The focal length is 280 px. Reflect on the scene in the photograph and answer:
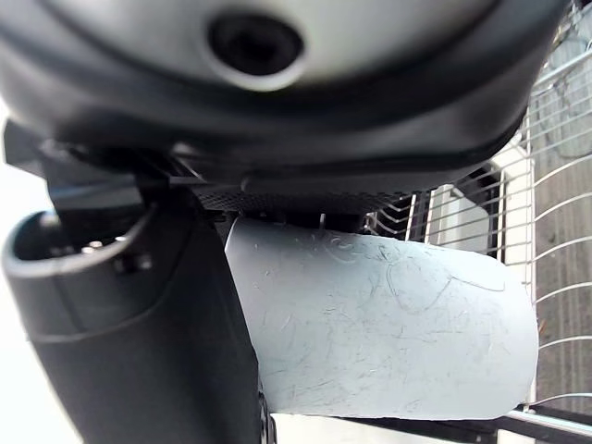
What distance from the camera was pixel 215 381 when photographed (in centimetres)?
6.6

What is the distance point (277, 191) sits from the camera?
69 mm

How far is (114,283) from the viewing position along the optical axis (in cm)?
4.9

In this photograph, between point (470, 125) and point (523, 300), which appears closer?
point (470, 125)

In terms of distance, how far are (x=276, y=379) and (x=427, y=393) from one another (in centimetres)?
5.2

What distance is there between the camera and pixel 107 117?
0.154ft

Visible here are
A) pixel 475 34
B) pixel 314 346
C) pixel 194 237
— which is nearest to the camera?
pixel 475 34

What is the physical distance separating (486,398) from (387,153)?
0.095 m

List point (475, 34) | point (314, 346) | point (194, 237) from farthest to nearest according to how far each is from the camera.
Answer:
point (314, 346) > point (194, 237) > point (475, 34)

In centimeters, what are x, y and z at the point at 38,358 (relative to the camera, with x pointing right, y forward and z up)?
(-4.6, 4.9, -2.3)

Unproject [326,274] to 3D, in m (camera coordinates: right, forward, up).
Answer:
(0.010, 0.094, -0.014)

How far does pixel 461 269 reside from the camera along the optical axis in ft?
0.343

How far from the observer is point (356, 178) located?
65 mm

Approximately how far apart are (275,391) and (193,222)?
2.33 inches

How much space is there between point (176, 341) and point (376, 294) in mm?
63

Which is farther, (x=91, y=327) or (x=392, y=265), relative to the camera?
(x=392, y=265)

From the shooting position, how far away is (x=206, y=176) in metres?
0.062

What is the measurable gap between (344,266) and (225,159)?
57 millimetres

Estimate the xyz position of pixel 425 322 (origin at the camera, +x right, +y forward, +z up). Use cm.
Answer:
(4.4, 9.4, -3.1)

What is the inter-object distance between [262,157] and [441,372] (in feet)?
0.298

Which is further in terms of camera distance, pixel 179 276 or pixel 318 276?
pixel 318 276

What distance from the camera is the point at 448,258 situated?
0.351ft

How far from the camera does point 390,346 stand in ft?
0.301
